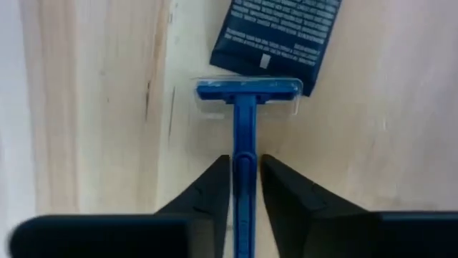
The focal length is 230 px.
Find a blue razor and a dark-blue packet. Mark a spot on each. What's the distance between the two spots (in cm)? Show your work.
Blue razor: pixel (245, 93), depth: about 8.9 cm
Dark-blue packet: pixel (273, 40), depth: about 9.0 cm
Difference across the image: about 2.3 cm
Depth difference = 9.0 - 8.9 = 0.1 cm
Distance = sqrt(difference across the image^2 + depth difference^2) = sqrt(2.3^2 + 0.1^2) = 2.3 cm
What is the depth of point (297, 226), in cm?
6.6
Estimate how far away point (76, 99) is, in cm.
11.6
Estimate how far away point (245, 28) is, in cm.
9.1
